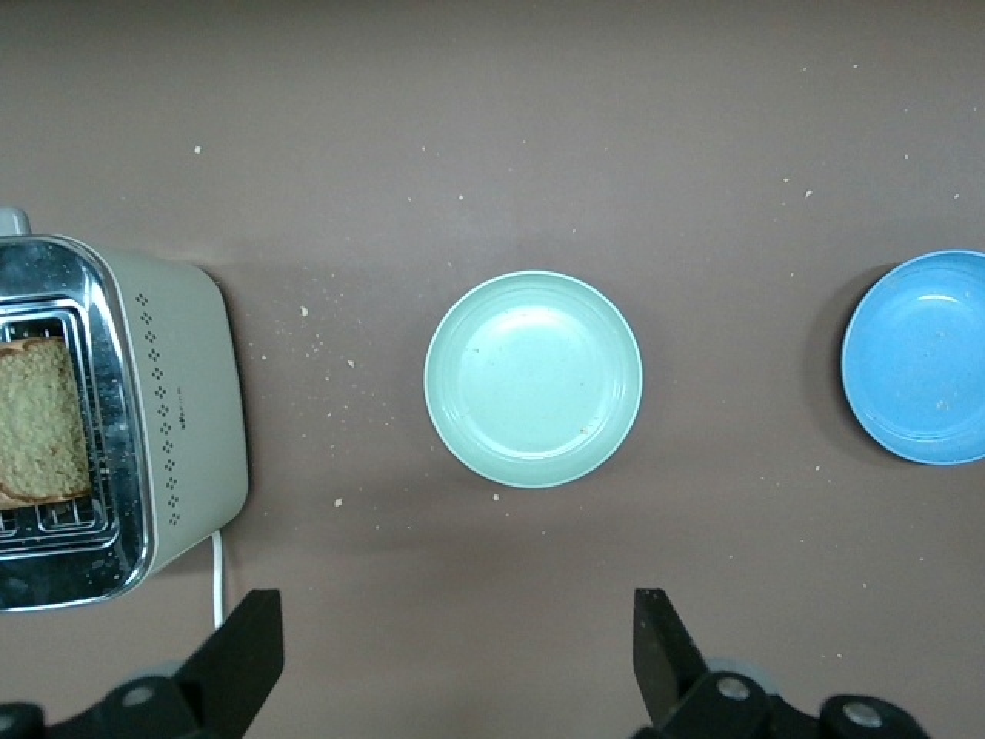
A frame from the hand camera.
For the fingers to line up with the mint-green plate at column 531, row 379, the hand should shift 4.2 centimeters to the right.
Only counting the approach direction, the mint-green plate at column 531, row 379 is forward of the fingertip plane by 40.0 centimeters.
